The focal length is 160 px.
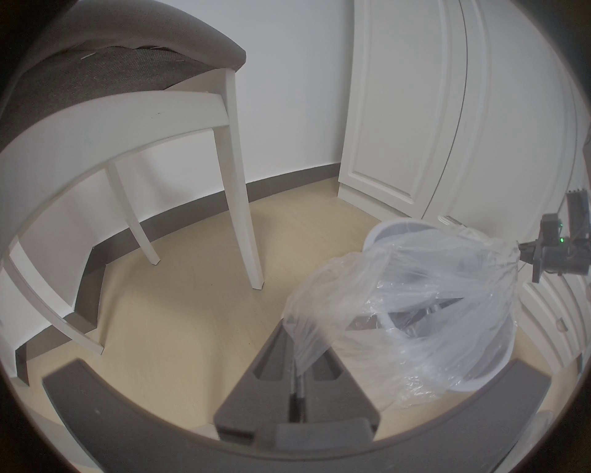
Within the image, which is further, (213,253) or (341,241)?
(341,241)

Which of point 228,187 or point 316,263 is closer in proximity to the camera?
point 228,187

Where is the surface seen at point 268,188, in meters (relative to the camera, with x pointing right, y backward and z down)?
(-0.131, -0.752, -0.241)

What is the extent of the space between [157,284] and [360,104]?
3.005 feet

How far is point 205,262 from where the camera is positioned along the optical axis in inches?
17.55

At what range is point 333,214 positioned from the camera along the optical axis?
0.666 m

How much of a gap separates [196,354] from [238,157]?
0.381m

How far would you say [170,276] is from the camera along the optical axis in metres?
0.395

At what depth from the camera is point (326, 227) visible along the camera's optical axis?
59.8 cm

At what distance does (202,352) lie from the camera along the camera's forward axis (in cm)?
26.0

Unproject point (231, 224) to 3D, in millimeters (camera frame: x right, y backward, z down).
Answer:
(-249, -598, -55)

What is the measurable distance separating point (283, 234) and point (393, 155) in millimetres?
486

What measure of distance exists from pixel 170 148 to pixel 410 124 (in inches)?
30.91

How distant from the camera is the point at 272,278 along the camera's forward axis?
41.6cm

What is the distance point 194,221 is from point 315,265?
52.0cm

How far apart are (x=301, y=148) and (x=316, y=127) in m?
0.145

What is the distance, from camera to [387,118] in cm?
41.8

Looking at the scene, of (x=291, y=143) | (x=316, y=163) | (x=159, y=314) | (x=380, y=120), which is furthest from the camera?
(x=316, y=163)

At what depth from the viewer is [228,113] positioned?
0.149 m

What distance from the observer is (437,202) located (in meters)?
0.409

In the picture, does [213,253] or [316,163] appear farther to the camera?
[316,163]

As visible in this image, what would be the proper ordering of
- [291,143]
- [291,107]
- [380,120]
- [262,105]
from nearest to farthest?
[380,120] < [262,105] < [291,107] < [291,143]

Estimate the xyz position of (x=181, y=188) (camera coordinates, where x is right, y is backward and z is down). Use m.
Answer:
(-0.425, -0.502, -0.184)
